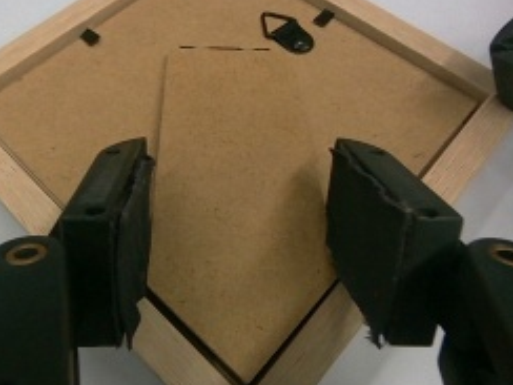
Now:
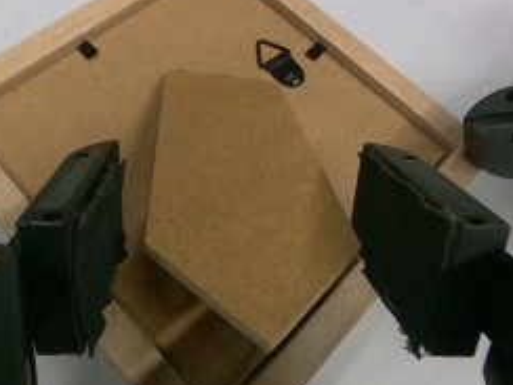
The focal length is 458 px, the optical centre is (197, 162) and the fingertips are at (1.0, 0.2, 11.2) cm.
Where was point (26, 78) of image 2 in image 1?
[29, 67]
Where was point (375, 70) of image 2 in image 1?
[389, 28]
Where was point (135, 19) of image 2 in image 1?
[136, 6]
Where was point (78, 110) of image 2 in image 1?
[82, 92]
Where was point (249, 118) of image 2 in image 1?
[256, 92]
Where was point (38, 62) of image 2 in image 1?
[42, 49]
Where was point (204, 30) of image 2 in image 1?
[207, 9]
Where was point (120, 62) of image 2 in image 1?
[123, 45]
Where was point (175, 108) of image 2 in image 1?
[179, 86]
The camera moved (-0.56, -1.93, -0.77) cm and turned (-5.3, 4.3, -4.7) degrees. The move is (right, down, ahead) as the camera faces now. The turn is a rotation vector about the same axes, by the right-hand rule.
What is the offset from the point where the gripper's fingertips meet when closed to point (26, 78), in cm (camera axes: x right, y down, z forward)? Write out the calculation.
Match in image 1: (29, 67)
Lens distortion: small
With the camera's turn undone = (29, 67) rotated by (5.3, -4.3, 4.7) degrees = (-5, 2)
Shift in y = 2 - 78 = -76 px
Pixels from centre = 2 - 162 = -160 px
Depth = (focal length * move down - pixels from centre * move ahead) / shift = (458 * (-1.93) - (-160) * (-0.77)) / (-76) = (-883.94 - 123.2) / (-76) = -1007.14 / (-76) = 13.3 cm
Right of the camera = (x - centre x) * depth / focal length = (26 - 197) * 13.3 / 458 = -5.0 cm
Down from the camera = (y - centre y) * depth / focal length = (78 - 162) * 13.3 / 458 = -2.4 cm
Offset = (right, down, depth) - fingertips = (-5.0, -2.4, 13.3) - (1.0, 0.2, 11.2) = (-6.0, -2.6, 2.1) cm
Between the fingers? no
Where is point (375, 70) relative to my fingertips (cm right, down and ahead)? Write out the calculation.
Match in image 1: (389, 28)
Lens distortion: small
With the camera's turn undone = (389, 28) rotated by (5.3, -4.3, 4.7) degrees = (367, 0)
Shift in y = 0 - 70 = -70 px
Pixels from centre = 0 - 162 = -162 px
Depth = (focal length * move down - pixels from centre * move ahead) / shift = (458 * (-1.93) - (-162) * (-0.77)) / (-70) = (-883.94 - 124.74) / (-70) = -1008.68 / (-70) = 14.4 cm
Right of the camera = (x - centre x) * depth / focal length = (375 - 197) * 14.4 / 458 = 5.6 cm
Down from the camera = (y - centre y) * depth / focal length = (70 - 162) * 14.4 / 458 = -2.9 cm
Offset = (right, down, depth) - fingertips = (5.6, -2.9, 14.4) - (1.0, 0.2, 11.2) = (4.6, -3.1, 3.2) cm
Between the fingers? no
